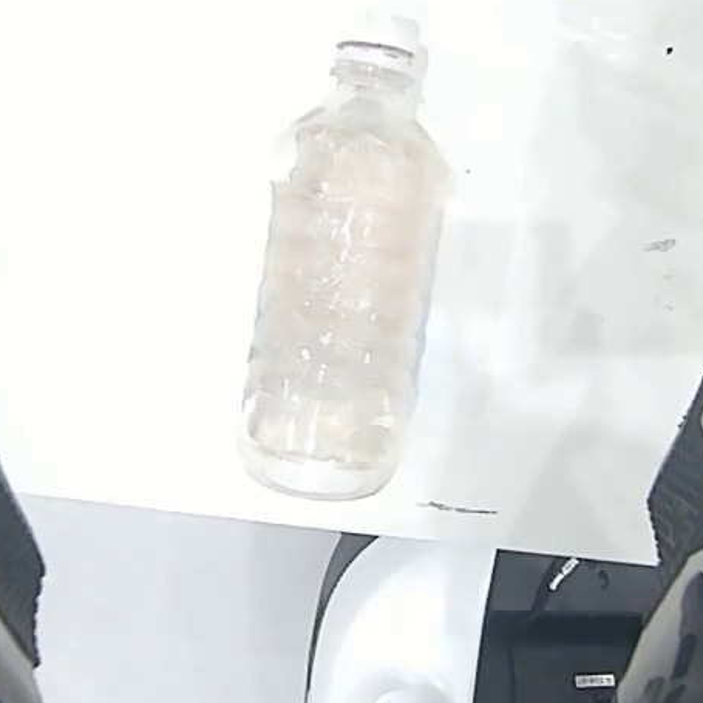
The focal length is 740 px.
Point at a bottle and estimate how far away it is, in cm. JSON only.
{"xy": [357, 183], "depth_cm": 26.5}
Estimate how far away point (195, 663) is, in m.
1.069
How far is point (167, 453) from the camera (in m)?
0.344
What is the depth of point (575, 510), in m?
0.340
